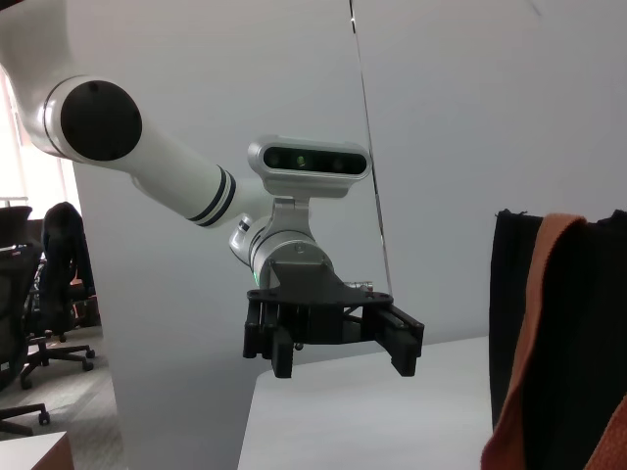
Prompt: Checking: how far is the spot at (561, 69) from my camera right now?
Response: 0.834 m

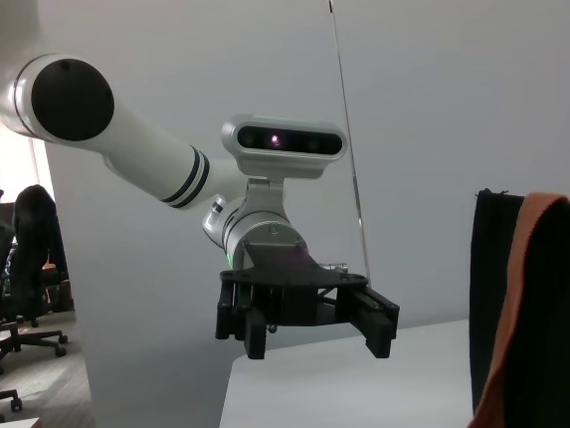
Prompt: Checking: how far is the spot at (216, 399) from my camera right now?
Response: 0.843 m

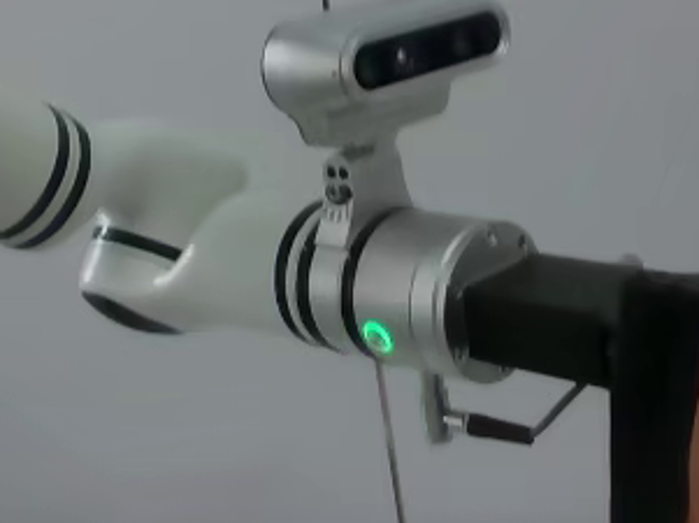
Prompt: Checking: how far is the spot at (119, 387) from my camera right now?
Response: 0.833 m

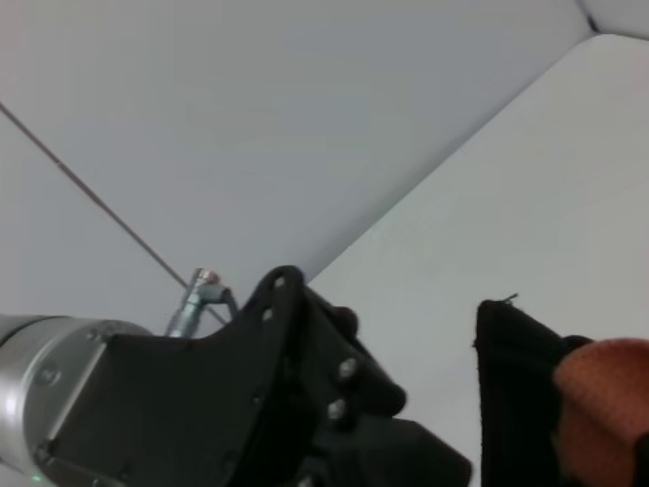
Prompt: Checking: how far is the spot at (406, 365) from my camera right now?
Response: 0.564 m

